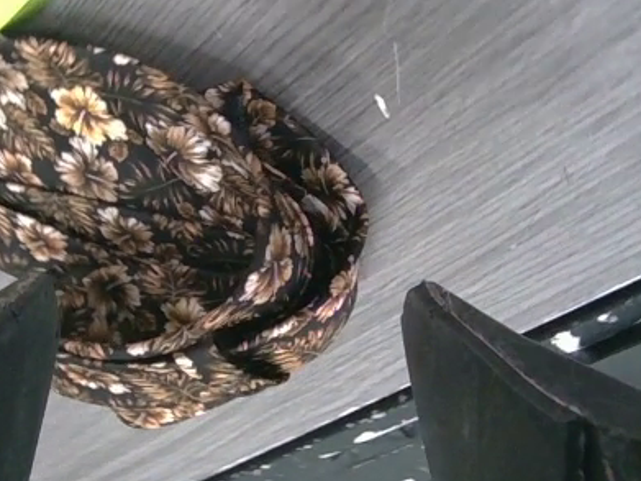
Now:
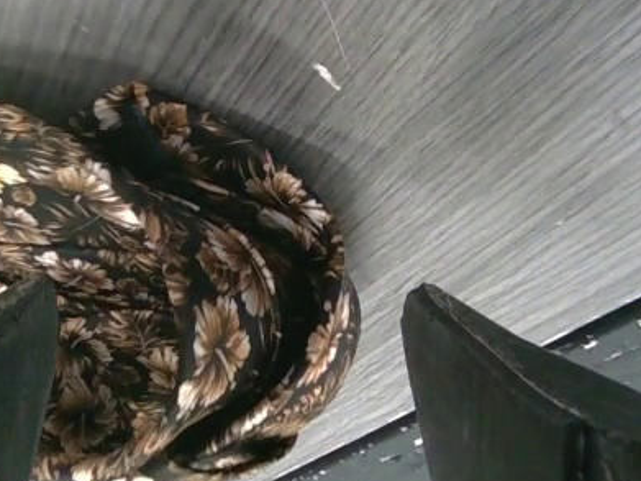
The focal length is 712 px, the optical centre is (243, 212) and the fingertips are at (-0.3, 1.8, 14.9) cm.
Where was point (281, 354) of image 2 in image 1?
[309, 288]
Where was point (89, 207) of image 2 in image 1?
[176, 167]
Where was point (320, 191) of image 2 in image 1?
[356, 185]
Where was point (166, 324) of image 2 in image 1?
[200, 276]
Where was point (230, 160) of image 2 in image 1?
[296, 151]
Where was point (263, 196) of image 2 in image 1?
[312, 182]
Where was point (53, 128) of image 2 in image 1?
[189, 92]
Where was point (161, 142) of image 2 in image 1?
[249, 128]
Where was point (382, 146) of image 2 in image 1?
[405, 166]
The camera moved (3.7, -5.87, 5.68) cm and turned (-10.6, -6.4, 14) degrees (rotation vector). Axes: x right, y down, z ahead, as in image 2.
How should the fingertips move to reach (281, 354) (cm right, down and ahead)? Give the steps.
Match in image 1: (309, 288)
Lens distortion: small
Corrected for the turn = (309, 288) rotated by (10.6, 6.4, -14) degrees = (390, 129)
Parallax in y = 129 - 354 = -225 px
Pixels from centre = 129 - 212 = -83 px
Depth = (focal length * move down - pixels from centre * move ahead) / parallax = (712 * (-5.87) - (-83) * 5.68) / (-225) = (-4179.44 - (-471.44)) / (-225) = -3708 / (-225) = 16.5 cm
Right of the camera = (x - centre x) * depth / focal length = (281 - 243) * 16.5 / 712 = 0.9 cm
Down from the camera = (y - centre y) * depth / focal length = (354 - 212) * 16.5 / 712 = 3.3 cm
From the fingertips = (right, down, depth) - fingertips = (0.9, 3.3, 16.5) - (-0.3, 1.8, 14.9) = (1.2, 1.5, 1.6) cm
Between the fingers? no
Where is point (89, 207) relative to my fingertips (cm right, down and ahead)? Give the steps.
Match in image 1: (176, 167)
Lens distortion: small
Corrected for the turn = (176, 167) rotated by (10.6, 6.4, -14) degrees = (229, 42)
Parallax in y = 42 - 207 = -165 px
Pixels from centre = 42 - 212 = -170 px
Depth = (focal length * move down - pixels from centre * move ahead) / parallax = (712 * (-5.87) - (-170) * 5.68) / (-165) = (-4179.44 - (-965.6)) / (-165) = -3213.84 / (-165) = 19.5 cm
Right of the camera = (x - centre x) * depth / focal length = (89 - 243) * 19.5 / 712 = -4.2 cm
Down from the camera = (y - centre y) * depth / focal length = (207 - 212) * 19.5 / 712 = -0.1 cm
From the fingertips = (right, down, depth) - fingertips = (-4.2, -0.1, 19.5) - (-0.3, 1.8, 14.9) = (-3.9, -1.9, 4.6) cm
Between the fingers? no
